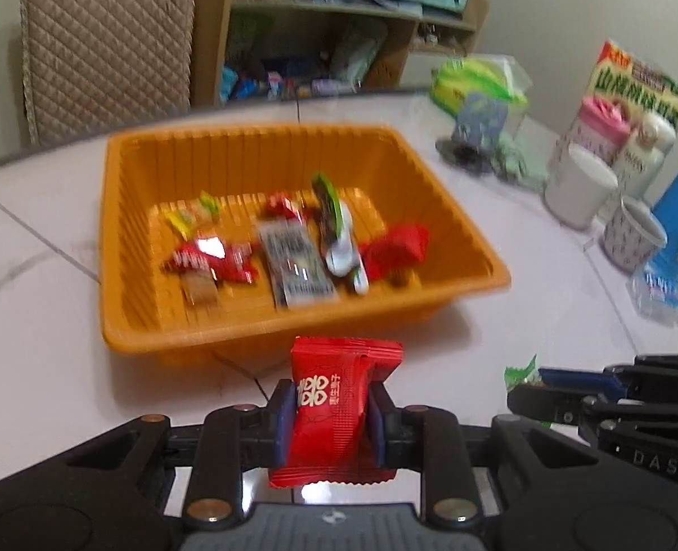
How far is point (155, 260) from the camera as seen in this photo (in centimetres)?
31.2

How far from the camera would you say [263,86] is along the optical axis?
1.023 meters

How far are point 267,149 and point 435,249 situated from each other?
174mm

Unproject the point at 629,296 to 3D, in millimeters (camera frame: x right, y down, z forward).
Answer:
(375, 25, 446)

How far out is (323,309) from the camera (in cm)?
23.5

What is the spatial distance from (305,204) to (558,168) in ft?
1.150

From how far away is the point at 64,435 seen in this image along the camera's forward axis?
206 mm

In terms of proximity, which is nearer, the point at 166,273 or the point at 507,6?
the point at 166,273

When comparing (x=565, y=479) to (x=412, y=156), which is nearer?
(x=565, y=479)

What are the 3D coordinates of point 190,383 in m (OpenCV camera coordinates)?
(-0.097, 0.070, 0.256)

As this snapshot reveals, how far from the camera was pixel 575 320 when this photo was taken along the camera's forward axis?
38.9cm

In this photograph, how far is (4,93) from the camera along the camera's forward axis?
2.746ft

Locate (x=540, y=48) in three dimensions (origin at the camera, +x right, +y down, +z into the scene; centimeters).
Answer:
(63.7, -71.9, 107.3)

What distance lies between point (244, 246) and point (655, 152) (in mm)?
565

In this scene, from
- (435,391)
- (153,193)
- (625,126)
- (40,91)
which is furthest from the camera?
(40,91)

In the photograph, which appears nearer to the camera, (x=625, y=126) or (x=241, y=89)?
(x=625, y=126)

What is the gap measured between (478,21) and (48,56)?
1296 millimetres

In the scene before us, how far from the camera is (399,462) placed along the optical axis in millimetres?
98

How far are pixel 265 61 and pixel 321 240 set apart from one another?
109.0 centimetres

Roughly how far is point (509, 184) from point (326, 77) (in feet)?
3.129

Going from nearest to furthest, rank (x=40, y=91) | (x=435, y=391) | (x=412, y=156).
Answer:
(x=435, y=391) → (x=412, y=156) → (x=40, y=91)

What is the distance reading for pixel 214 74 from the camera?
0.877 metres

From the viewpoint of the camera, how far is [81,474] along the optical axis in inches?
2.39
